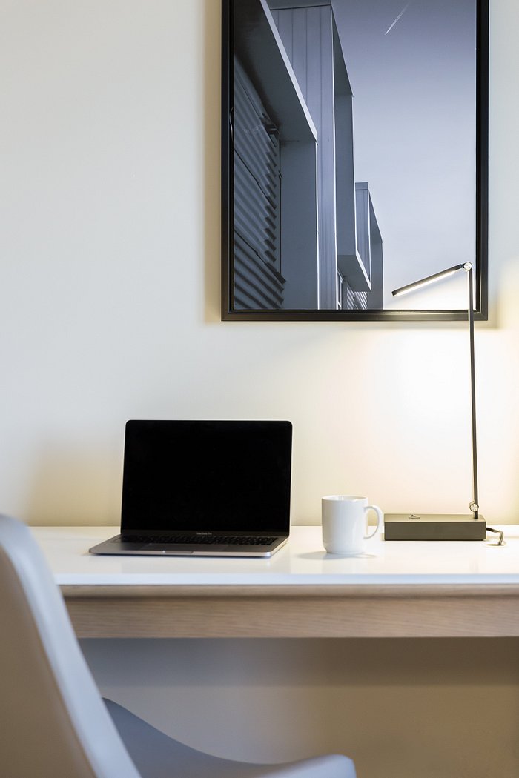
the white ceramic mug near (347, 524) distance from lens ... 1.64 metres.
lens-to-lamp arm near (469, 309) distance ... 1.85 metres.
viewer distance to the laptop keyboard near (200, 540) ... 1.74 metres.
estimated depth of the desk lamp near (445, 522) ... 1.77 metres.
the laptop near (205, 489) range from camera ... 1.83 metres.
